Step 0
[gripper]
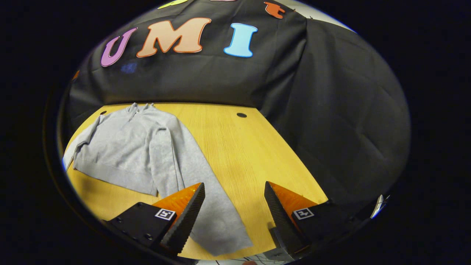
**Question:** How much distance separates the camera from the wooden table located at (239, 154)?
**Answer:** Approximately 37.5 cm.

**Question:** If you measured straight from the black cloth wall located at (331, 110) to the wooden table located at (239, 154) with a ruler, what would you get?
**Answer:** 61.7 cm

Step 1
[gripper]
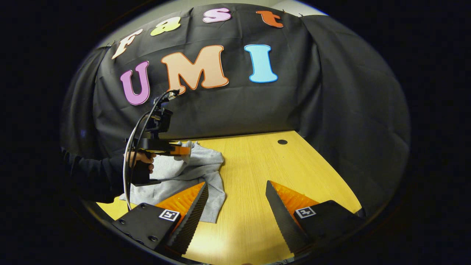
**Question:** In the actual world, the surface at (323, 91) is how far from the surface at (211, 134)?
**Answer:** Approximately 89.2 cm.

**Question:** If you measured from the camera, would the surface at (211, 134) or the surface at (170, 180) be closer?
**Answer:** The surface at (170, 180), by the look of it.

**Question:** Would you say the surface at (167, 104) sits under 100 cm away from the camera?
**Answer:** Yes

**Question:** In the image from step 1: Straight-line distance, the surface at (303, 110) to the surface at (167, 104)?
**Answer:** I'd say 90.6 cm.

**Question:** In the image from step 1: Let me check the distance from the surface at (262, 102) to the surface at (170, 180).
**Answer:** Around 66.3 cm.

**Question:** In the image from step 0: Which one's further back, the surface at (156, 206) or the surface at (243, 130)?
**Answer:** The surface at (243, 130), I'd say.

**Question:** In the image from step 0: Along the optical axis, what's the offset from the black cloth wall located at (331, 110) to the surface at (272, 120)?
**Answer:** Depth difference is 36.8 cm.

